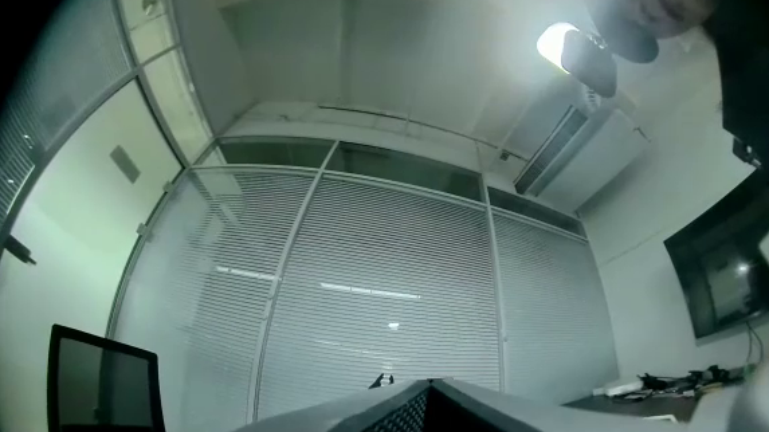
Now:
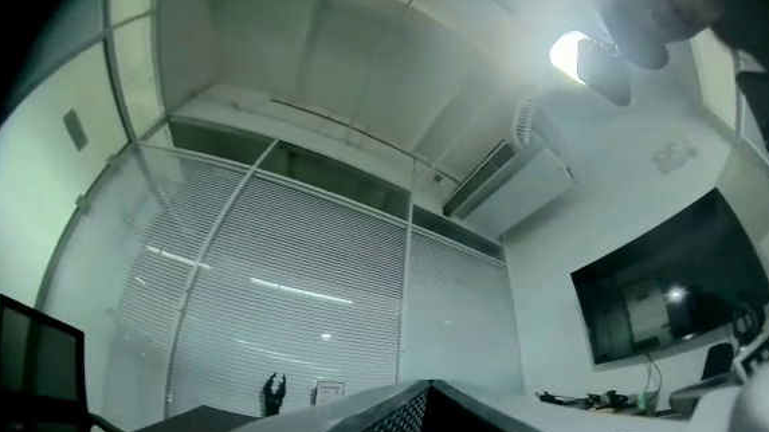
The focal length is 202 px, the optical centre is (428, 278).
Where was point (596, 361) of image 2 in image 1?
[697, 335]
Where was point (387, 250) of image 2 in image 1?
[465, 235]
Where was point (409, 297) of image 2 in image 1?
[496, 281]
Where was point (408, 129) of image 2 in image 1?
[465, 112]
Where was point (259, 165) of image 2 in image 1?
[325, 166]
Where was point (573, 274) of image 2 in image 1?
[666, 242]
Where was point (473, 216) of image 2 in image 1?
[547, 192]
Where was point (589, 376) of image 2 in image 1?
[692, 351]
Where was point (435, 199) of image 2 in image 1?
[506, 178]
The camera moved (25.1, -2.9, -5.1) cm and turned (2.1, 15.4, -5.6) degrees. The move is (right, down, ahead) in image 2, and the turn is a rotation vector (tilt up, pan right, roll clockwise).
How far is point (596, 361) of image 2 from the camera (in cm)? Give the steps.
In image 1: (697, 335)
Lens distortion: too large to triangulate
Estimated depth ≈ 110.5 cm
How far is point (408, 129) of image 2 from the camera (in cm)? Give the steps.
In image 1: (465, 112)
Lens distortion: too large to triangulate
Estimated depth ≈ 186.5 cm
